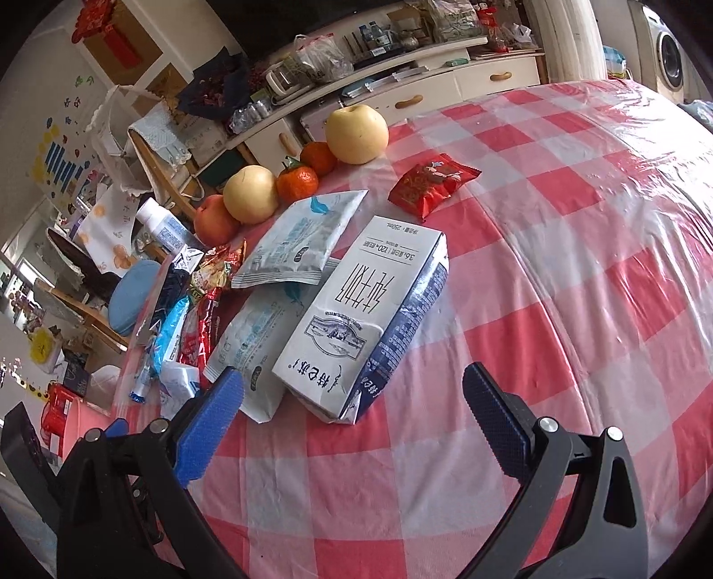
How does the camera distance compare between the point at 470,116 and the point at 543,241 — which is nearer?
the point at 543,241

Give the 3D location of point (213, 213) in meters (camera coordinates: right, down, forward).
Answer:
(-0.196, -0.109, 0.340)

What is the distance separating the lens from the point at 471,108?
1.020 ft

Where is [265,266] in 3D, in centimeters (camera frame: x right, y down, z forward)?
(-7.3, -2.0, 22.1)

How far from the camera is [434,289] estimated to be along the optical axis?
158 millimetres

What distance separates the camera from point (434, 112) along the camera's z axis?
345 mm

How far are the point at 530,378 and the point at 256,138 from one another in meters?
1.457

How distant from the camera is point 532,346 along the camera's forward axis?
128 millimetres

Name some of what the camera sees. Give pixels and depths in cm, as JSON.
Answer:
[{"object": "small red wrapper", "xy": [432, 183], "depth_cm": 21.3}, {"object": "dented milk carton", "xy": [356, 312], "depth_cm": 15.7}]

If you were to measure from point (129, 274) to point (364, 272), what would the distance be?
0.857 metres

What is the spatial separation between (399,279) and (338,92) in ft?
4.570

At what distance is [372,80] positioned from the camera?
3.466 feet

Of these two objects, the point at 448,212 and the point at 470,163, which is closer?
the point at 448,212

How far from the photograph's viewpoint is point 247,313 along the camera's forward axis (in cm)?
22.0

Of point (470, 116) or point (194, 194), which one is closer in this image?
point (470, 116)

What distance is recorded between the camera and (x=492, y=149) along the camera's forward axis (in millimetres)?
239

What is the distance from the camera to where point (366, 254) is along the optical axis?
17.7cm

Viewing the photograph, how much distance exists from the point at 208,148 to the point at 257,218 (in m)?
1.377
